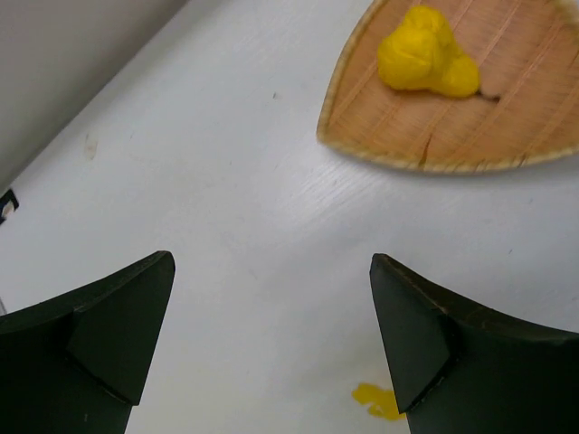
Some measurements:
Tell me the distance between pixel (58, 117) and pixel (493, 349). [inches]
Around 22.1in, point to point.
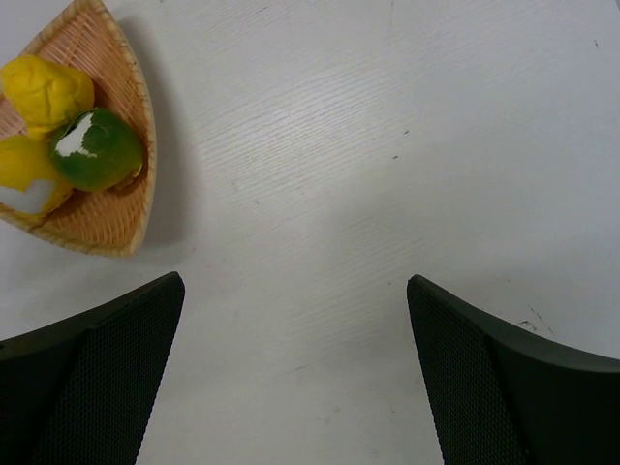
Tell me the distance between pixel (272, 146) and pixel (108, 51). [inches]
Around 6.5in, point to point.
